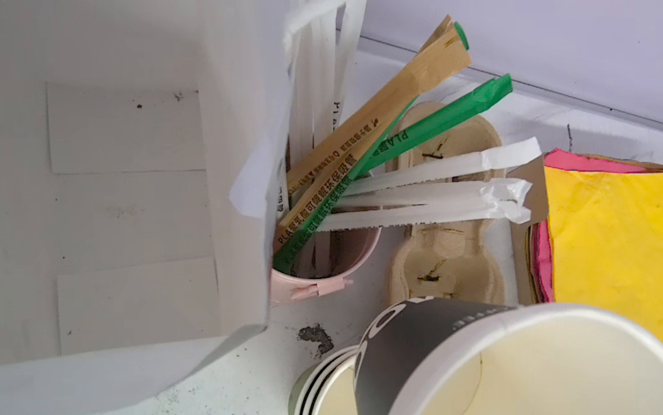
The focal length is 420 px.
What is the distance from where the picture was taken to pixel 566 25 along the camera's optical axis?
1.452ft

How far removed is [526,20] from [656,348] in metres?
0.433

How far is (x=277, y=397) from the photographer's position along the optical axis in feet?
1.115

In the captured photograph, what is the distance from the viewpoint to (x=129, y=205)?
1.175 ft

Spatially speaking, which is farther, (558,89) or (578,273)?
(558,89)

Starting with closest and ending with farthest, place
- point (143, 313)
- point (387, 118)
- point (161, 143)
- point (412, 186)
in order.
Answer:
1. point (387, 118)
2. point (412, 186)
3. point (143, 313)
4. point (161, 143)

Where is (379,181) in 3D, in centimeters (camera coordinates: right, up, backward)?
(3.2, 1.4, -27.4)

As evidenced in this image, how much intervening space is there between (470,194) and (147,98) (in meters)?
0.287

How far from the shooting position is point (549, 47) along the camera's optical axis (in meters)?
0.475

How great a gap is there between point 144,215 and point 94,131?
0.072 meters

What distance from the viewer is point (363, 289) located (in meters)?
0.385

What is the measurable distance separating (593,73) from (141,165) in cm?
50.6

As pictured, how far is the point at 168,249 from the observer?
0.355 metres

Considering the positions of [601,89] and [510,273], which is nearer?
[510,273]

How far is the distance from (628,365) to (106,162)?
37.2 cm

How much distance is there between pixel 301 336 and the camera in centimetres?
35.8

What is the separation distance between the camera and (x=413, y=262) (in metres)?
0.358

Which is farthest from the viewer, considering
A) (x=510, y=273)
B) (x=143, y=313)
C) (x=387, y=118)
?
(x=510, y=273)

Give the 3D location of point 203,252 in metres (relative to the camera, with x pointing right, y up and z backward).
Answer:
(-0.102, -0.037, -0.361)

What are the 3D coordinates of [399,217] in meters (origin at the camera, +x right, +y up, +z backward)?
(0.043, -0.007, -0.260)

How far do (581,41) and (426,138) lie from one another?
0.336 metres

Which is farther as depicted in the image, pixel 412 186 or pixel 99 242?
pixel 99 242

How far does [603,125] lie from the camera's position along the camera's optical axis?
1.717ft
